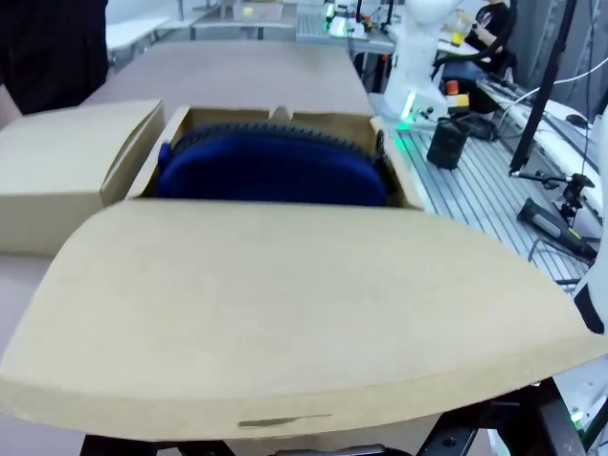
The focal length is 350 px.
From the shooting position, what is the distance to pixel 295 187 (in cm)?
30.7

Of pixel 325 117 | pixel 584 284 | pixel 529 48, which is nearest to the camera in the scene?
pixel 584 284

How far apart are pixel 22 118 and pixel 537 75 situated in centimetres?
390.5

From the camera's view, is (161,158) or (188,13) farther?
(188,13)

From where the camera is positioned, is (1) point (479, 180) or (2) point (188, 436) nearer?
(2) point (188, 436)

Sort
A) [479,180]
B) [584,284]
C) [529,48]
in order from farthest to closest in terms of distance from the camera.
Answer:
1. [529,48]
2. [479,180]
3. [584,284]

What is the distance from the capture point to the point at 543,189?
2.481 feet

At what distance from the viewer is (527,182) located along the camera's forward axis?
774 millimetres

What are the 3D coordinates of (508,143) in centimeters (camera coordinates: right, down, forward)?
(61.2, -25.5, 89.3)

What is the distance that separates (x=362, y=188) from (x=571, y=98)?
3191 millimetres

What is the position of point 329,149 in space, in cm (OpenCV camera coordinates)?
(2.3, -6.8, 29.9)

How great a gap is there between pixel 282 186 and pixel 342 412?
0.24 meters

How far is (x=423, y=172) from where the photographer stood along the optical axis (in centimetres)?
73.9

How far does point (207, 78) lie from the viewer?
2.238 ft

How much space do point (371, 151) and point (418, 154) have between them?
448 millimetres

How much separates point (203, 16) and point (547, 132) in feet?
6.02

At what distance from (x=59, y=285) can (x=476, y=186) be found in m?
0.79

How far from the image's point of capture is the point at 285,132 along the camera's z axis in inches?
11.44

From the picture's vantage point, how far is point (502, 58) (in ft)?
6.50

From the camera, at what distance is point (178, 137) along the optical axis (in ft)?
1.13

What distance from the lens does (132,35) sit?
1.06m

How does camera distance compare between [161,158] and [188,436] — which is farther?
[161,158]

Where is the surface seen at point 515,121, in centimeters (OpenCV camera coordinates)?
(61.6, -31.3, 84.9)
